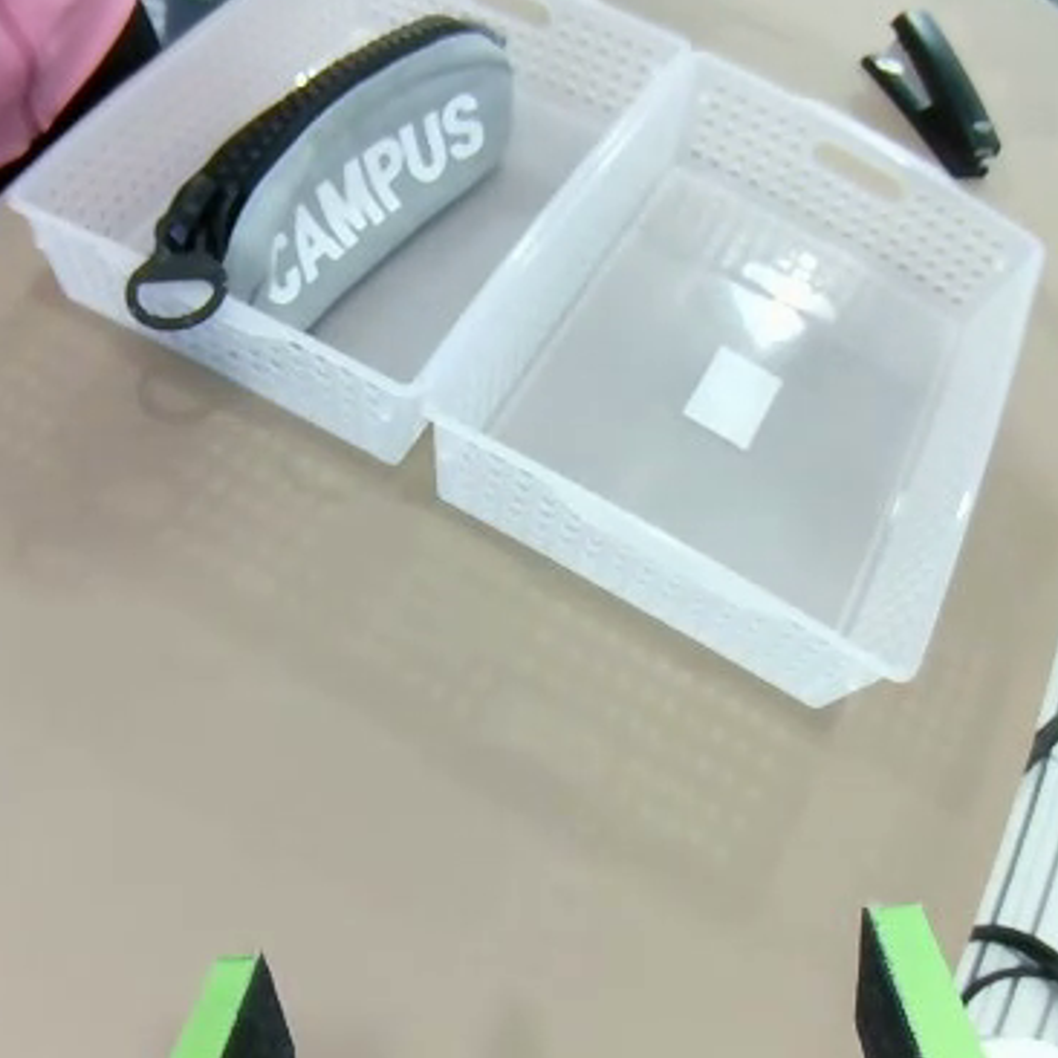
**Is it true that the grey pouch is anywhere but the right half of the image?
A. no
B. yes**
B

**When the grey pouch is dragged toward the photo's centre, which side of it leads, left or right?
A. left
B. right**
B

